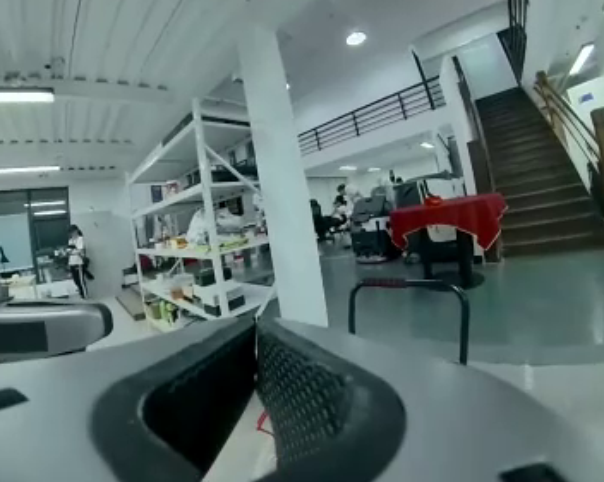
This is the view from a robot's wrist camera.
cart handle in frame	yep
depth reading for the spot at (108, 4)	3 feet
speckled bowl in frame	nope
